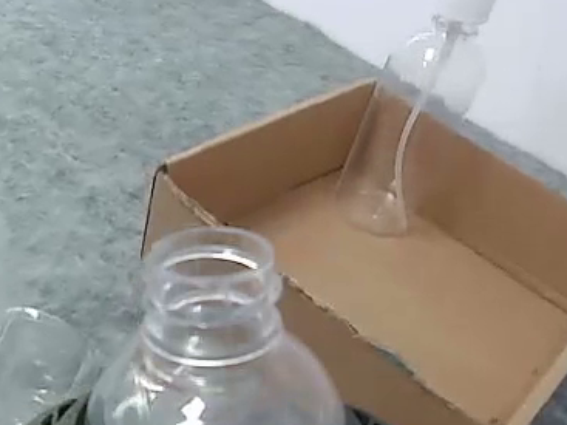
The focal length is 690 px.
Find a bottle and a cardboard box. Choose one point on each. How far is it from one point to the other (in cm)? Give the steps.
Bottle: at (436, 74), depth ≈ 30.1 cm
Cardboard box: at (445, 329), depth ≈ 31.3 cm
Difference in the image plane ≈ 11.1 cm
Depth difference = 31.3 - 30.1 = 1.2 cm
Distance = sqrt(difference in the image plane^2 + depth difference^2) = sqrt(11.1^2 + 1.2^2) = 11.2 cm
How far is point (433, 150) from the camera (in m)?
0.323
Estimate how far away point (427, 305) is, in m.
0.323
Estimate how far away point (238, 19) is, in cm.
50.7
